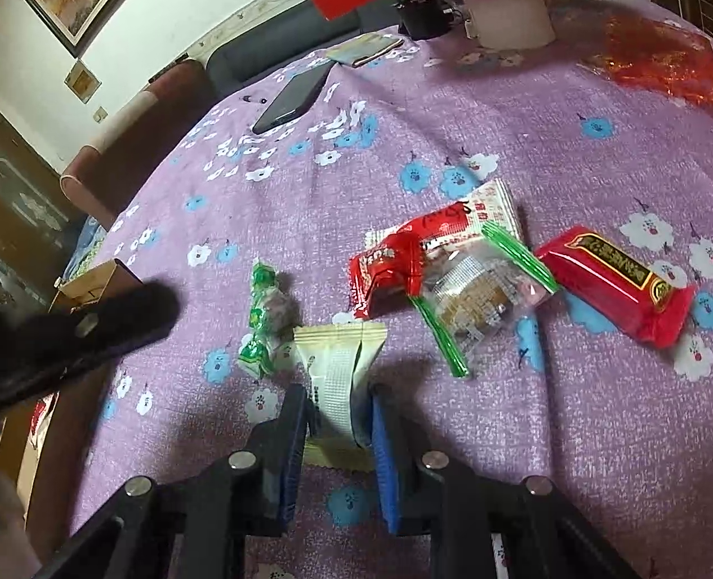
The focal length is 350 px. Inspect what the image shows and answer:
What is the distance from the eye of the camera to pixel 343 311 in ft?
0.538

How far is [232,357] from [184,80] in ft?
6.044

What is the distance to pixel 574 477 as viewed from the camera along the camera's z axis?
0.081 meters

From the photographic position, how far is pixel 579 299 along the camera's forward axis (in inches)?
4.49

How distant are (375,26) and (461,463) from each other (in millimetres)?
1435

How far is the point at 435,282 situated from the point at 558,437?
7.4 cm

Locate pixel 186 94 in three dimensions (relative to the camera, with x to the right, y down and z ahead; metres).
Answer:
(-0.848, -1.017, 1.416)

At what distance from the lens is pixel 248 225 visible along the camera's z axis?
24.6cm

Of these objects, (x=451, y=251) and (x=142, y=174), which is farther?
(x=142, y=174)

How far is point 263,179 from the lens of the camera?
278 mm

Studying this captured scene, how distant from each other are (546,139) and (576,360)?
13.3 centimetres

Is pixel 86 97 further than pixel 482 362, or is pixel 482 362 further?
pixel 86 97

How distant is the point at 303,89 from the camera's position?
385 mm

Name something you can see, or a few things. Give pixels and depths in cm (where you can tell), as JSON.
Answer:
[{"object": "red bar", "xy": [617, 283], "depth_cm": 9.4}, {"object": "clear cookie packet", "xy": [476, 294]}, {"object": "green candies", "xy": [265, 323], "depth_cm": 15.8}, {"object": "purple cloth", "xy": [595, 424], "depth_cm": 8.8}, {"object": "cream packet", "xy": [341, 384], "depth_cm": 11.0}, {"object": "red-and-white packets", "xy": [431, 249], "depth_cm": 14.2}]

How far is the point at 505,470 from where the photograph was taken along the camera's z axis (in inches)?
3.67

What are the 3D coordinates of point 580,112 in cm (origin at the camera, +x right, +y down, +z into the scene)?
(14.5, -11.4, 16.6)

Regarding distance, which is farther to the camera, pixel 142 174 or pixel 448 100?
pixel 142 174

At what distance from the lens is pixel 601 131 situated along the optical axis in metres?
0.152
